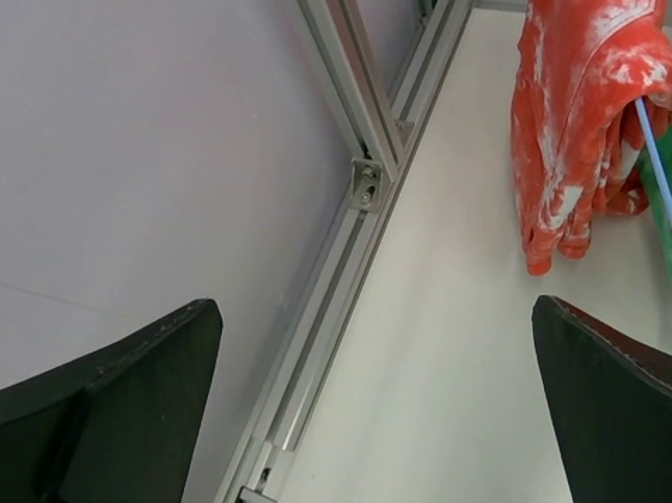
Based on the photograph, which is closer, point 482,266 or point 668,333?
point 668,333

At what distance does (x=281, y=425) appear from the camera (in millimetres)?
508

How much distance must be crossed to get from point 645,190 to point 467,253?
0.571 feet

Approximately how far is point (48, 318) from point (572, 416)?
0.992 ft

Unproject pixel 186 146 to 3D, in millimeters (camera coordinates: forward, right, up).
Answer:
(389, -104, 73)

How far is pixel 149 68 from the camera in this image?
0.34 m

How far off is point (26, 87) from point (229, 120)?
0.533ft

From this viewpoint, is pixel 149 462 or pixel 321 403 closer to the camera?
pixel 149 462

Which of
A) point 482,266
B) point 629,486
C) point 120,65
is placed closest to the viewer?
point 629,486

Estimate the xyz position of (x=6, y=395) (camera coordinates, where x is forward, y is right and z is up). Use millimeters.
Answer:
(89, -51, -22)

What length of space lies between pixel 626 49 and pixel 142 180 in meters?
0.30

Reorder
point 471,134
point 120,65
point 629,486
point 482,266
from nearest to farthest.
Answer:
point 629,486, point 120,65, point 482,266, point 471,134

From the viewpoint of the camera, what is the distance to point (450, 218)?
1.880ft

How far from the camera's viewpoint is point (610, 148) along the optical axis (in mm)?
336

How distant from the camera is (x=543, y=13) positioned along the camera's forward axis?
0.38 meters

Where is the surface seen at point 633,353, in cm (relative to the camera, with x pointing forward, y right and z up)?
(9.7, 5.5, -1.9)

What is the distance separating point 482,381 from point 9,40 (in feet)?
1.40

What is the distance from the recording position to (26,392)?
0.09m

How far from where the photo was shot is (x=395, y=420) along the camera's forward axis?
1.636 feet

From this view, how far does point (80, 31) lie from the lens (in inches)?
11.61

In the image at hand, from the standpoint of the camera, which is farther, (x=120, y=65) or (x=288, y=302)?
(x=288, y=302)

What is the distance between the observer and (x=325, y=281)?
0.56m

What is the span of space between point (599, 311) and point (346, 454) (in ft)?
0.87
